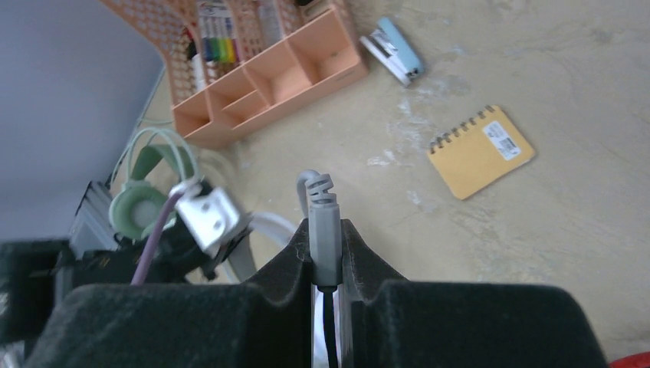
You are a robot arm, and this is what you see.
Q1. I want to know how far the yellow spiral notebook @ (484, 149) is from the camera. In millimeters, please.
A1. 419 millimeters

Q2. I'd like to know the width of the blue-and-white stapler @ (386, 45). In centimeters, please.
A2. 4.2 centimeters

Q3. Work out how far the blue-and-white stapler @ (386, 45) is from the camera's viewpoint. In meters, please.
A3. 0.478 meters

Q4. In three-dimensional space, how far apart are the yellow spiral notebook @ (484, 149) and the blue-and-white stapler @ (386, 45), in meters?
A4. 0.203 meters

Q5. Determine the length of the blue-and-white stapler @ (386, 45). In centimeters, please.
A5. 9.5 centimeters

